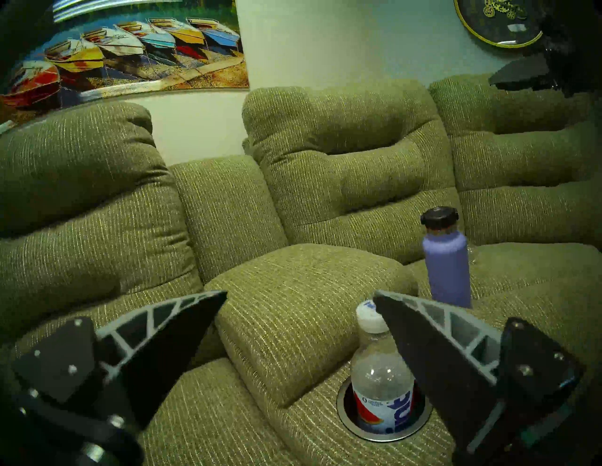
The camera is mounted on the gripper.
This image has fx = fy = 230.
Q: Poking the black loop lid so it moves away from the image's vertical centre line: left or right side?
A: left
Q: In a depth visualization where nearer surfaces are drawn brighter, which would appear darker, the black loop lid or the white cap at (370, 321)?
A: the black loop lid
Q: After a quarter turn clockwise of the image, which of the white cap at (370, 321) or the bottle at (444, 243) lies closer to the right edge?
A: the bottle
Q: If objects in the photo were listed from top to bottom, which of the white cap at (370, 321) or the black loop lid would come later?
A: the white cap
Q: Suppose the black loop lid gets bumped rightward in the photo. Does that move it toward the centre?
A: no
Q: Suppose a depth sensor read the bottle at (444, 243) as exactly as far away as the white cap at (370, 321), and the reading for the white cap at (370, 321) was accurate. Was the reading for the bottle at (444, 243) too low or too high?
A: too low
